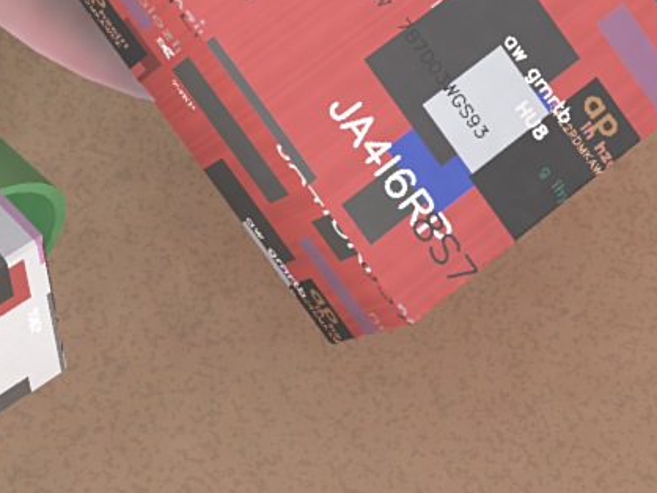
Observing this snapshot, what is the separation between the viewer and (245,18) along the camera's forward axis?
48.9cm

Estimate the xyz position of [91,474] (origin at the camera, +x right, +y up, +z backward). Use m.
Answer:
(-0.062, -0.060, -0.580)

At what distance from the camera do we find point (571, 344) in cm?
61.5

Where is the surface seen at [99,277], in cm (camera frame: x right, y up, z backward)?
(-6.2, -0.8, -60.1)

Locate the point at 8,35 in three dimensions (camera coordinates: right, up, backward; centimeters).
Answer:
(-9.0, 6.0, -62.4)

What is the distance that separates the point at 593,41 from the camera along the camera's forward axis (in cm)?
51.5

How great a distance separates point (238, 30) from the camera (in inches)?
19.20

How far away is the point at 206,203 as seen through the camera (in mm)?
614

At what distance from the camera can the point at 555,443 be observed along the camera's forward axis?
0.60 metres

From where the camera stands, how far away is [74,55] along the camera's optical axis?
531 millimetres

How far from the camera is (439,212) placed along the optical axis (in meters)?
0.50

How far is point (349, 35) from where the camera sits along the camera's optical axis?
496 mm
